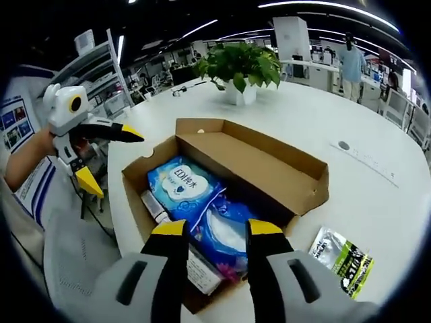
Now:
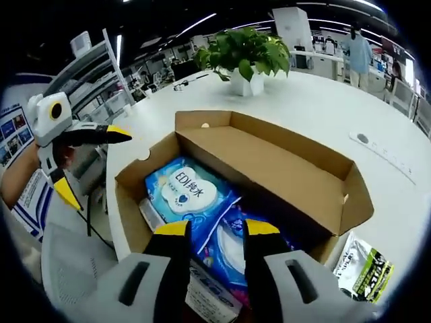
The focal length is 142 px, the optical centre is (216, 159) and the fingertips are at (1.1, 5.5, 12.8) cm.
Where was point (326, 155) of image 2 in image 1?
[301, 158]
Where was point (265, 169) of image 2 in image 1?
[246, 167]
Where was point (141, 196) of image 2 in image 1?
[143, 188]
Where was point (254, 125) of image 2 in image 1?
[242, 132]
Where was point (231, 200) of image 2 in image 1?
[218, 190]
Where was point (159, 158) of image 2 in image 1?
[160, 156]
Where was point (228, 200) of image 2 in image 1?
[216, 190]
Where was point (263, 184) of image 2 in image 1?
[246, 179]
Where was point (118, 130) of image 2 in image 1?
[131, 130]
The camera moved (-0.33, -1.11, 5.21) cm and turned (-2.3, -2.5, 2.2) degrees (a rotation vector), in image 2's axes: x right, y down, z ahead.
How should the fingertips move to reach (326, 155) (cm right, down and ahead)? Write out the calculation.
In image 1: (301, 158)
Lens distortion: too large to triangulate
Depth ≈ 18.9 cm
Right of the camera ≈ 18.7 cm
Down from the camera ≈ -0.6 cm
Offset = (right, down, depth) − fingertips = (18.7, -0.6, 18.9) − (1.1, 5.5, 12.8) = (17.6, -6.1, 6.1) cm
If I closed now, would that point be between the fingertips? no
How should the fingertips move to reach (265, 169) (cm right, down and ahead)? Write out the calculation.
In image 1: (246, 167)
Lens distortion: too large to triangulate
Depth ≈ 16.4 cm
Right of the camera ≈ 5.9 cm
Down from the camera ≈ 1.3 cm
Offset = (right, down, depth) − fingertips = (5.9, 1.3, 16.4) − (1.1, 5.5, 12.8) = (4.8, -4.2, 3.6) cm
If I closed now, would that point be between the fingertips? no
